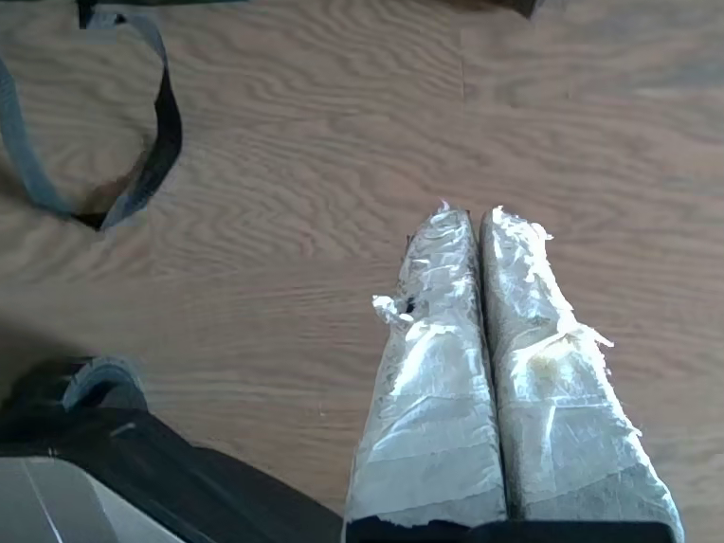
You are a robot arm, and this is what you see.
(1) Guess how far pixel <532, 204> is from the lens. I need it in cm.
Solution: About 52.6 cm
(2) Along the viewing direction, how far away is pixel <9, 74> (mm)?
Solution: About 588 mm
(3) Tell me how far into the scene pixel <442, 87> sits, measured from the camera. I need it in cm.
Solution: About 53.1 cm
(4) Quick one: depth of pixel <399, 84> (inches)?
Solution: About 21.1 in
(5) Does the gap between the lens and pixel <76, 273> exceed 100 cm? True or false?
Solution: False
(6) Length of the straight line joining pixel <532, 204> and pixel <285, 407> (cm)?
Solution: About 29.5 cm
